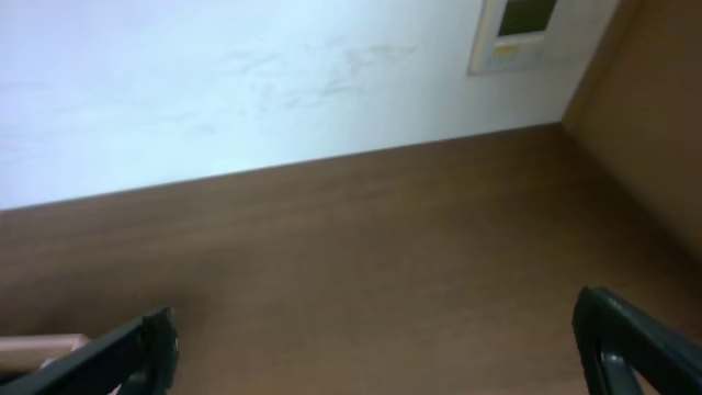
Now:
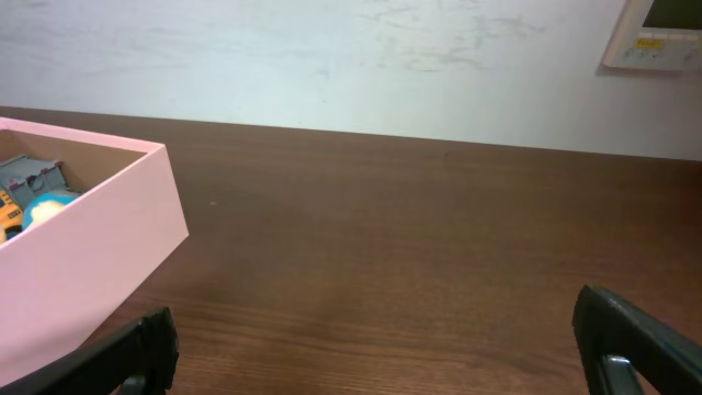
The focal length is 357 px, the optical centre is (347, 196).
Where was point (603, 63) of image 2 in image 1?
[470, 69]
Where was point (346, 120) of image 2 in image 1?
[244, 160]
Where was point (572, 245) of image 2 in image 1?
[456, 268]
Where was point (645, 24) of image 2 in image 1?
[499, 35]
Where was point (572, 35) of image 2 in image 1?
[438, 50]
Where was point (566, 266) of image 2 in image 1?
[452, 295]
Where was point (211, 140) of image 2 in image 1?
[112, 224]
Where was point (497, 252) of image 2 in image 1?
[400, 297]
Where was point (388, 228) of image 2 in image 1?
[309, 298]
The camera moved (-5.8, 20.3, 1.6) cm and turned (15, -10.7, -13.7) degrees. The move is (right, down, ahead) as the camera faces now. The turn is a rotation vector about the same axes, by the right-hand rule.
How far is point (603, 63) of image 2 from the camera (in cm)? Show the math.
Same point in image 1: (470, 69)
Lens distortion: small
Corrected for the turn = (470, 69) rotated by (-15, 10.7, 13.7) degrees = (560, 202)
Parallax in y = 202 − 63 = 139 px
Pixels from centre = 202 − 196 = 6 px
Depth = (focal length × move down − pixels from centre × move ahead) / parallax = (357 × 20.3 − 6 × 1.6) / 139 = (7247.1 − 9.6) / 139 = 7237.5 / 139 = 52.1 cm
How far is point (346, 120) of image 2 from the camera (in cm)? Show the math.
Same point in image 1: (244, 160)
Lens distortion: small
Corrected for the turn = (244, 160) rotated by (-15, 10.7, 13.7) degrees = (313, 238)
Parallax in y = 238 − 120 = 118 px
Pixels from centre = 238 − 196 = 42 px
Depth = (focal length × move down − pixels from centre × move ahead) / parallax = (357 × 20.3 − 42 × 1.6) / 118 = (7247.1 − 67.2) / 118 = 7179.9 / 118 = 60.8 cm
